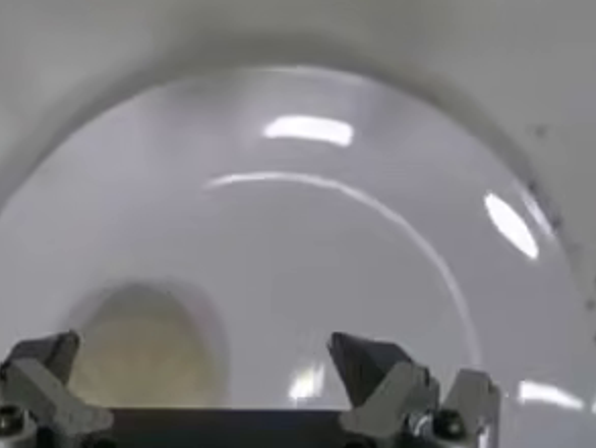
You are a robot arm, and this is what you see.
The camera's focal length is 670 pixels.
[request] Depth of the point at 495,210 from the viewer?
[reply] Roughly 35.6 centimetres from the viewpoint.
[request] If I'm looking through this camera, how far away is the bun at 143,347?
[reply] About 32.1 centimetres from the camera.
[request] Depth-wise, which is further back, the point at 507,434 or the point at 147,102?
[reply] Farther: the point at 507,434
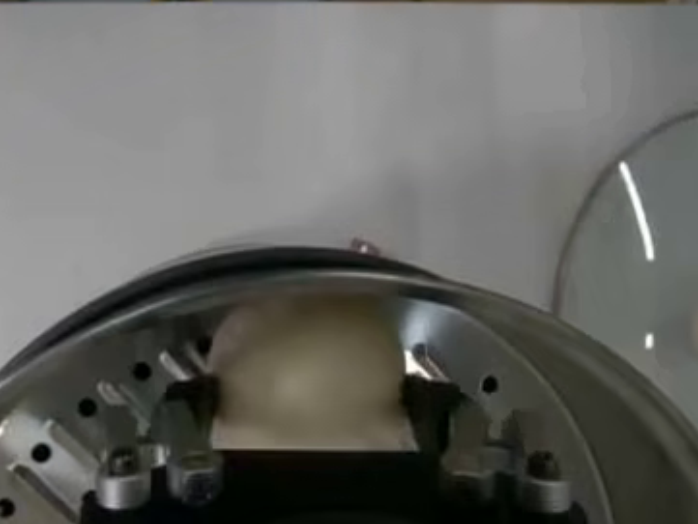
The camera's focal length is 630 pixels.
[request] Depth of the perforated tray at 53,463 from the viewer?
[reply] Roughly 24.3 centimetres from the viewpoint.
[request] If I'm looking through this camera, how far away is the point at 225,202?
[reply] About 37.2 centimetres from the camera.
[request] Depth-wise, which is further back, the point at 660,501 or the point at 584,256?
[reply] Farther: the point at 584,256
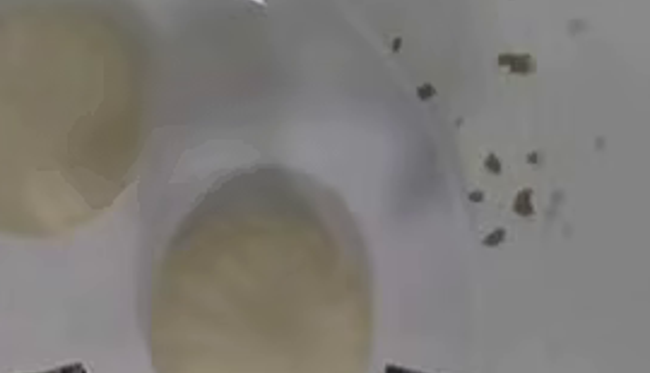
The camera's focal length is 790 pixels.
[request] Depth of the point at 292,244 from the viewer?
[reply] Roughly 29.0 centimetres from the viewpoint.
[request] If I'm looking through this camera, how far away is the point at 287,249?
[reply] About 28.9 centimetres from the camera.
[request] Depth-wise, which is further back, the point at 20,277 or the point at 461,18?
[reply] Farther: the point at 461,18
